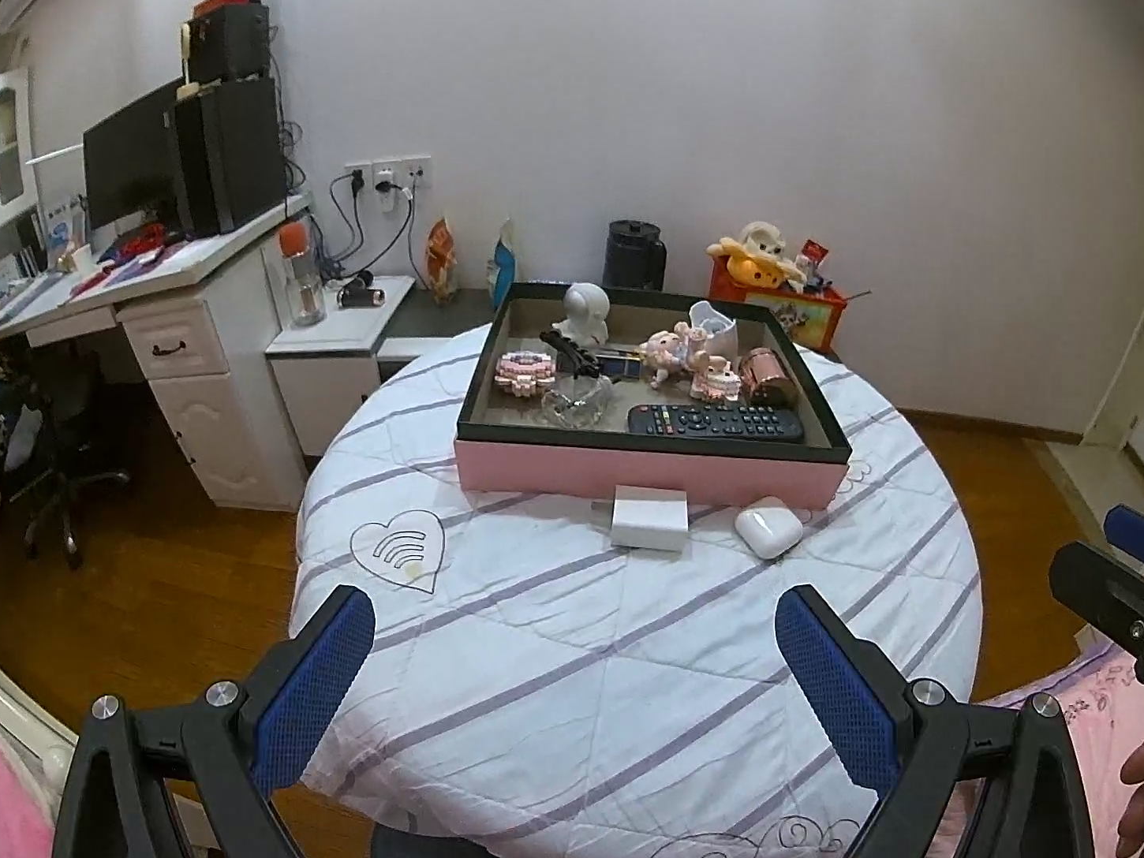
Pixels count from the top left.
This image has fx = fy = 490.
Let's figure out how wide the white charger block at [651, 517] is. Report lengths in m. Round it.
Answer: 0.05m
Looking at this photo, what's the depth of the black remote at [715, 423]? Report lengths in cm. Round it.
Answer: 39cm
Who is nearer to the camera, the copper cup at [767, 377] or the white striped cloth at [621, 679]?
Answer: the white striped cloth
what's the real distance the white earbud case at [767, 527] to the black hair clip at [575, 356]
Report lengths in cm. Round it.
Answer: 21cm
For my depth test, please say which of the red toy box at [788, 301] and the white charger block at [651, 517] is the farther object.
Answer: the red toy box
